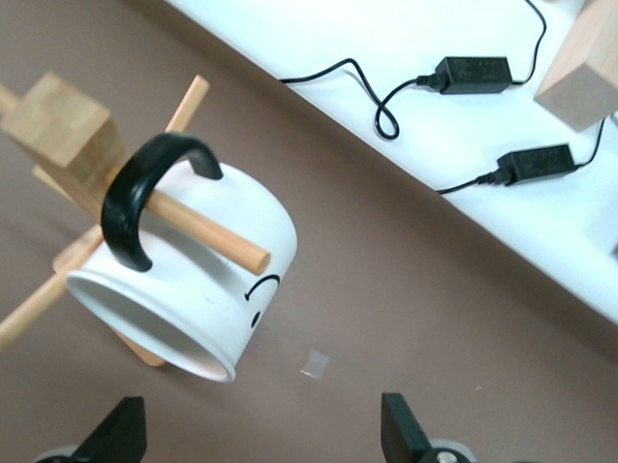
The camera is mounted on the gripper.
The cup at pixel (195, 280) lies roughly 5.9 centimeters from the fingertips.
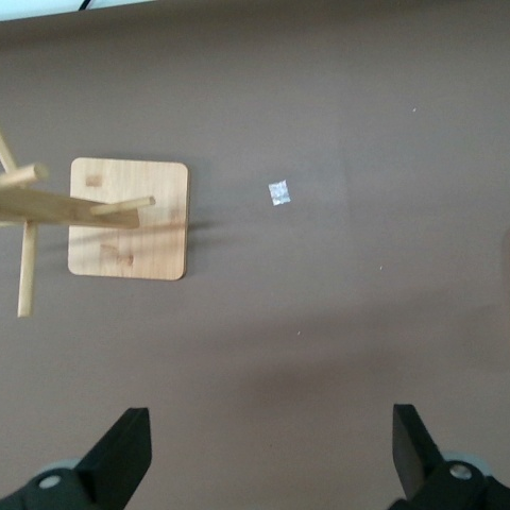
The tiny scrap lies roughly 43.3 centimeters from the fingertips.
